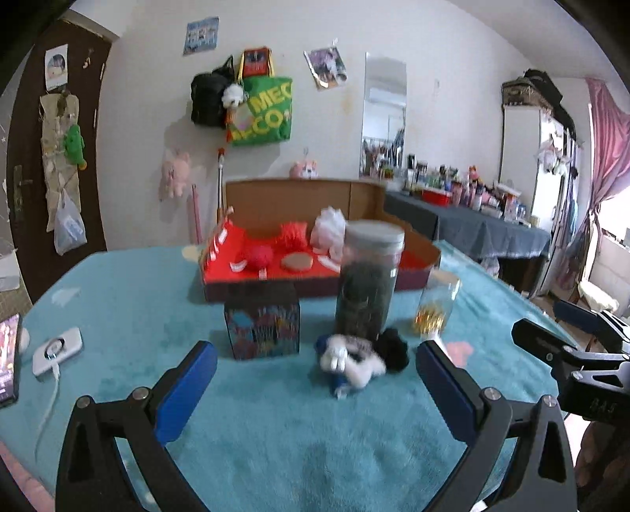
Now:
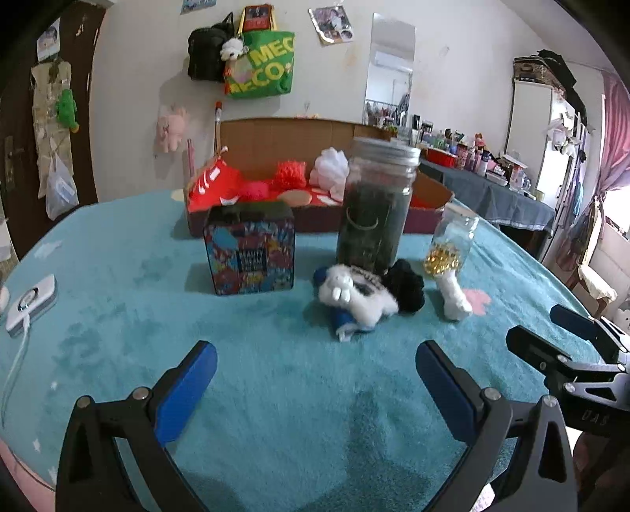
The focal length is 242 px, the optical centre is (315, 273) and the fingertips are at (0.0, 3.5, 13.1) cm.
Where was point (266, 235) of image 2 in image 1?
[276, 317]
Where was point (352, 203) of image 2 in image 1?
[346, 283]
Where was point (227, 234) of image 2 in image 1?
[244, 316]
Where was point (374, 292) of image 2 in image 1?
[365, 358]
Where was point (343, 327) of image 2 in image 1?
[340, 388]
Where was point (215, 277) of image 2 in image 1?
[234, 346]
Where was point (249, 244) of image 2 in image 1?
[262, 323]
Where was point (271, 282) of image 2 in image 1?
[280, 350]
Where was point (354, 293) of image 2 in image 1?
[348, 362]
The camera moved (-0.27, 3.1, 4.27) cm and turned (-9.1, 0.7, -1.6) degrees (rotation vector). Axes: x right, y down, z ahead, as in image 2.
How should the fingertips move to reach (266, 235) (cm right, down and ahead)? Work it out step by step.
Match in image 1: (276, 317)
Lens distortion: small
Corrected for the turn = (276, 317) rotated by (9.1, -0.7, 1.6) degrees = (273, 277)
Parallax in y = 277 − 235 = 42 px
Pixels from centre = 277 − 273 = 4 px
Depth = (focal length × move down − pixels from centre × move ahead) / parallax = (242 × 3.1 − 4 × 4.27) / 42 = (750.2 − 17.08) / 42 = 733.12 / 42 = 17.5 cm
Right of the camera = (x − centre x) × depth / focal length = (266 − 315) × 17.5 / 242 = -3.5 cm
Down from the camera = (y − centre y) × depth / focal length = (235 − 273) × 17.5 / 242 = -2.7 cm
From the fingertips = (right, down, depth) − fingertips = (-3.5, -2.7, 17.5) − (0.0, 3.5, 13.1) = (-3.5, -6.2, 4.4) cm
Between the fingers? no
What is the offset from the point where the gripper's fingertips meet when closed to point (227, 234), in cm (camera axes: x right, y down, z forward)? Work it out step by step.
Match in image 1: (244, 316)
Lens distortion: too large to triangulate
Estimated depth ≈ 16.3 cm
Right of the camera ≈ -6.3 cm
Down from the camera ≈ -2.8 cm
From the fingertips = (right, down, depth) − fingertips = (-6.3, -2.8, 16.3) − (0.0, 3.5, 13.1) = (-6.3, -6.3, 3.2) cm
Between the fingers? no
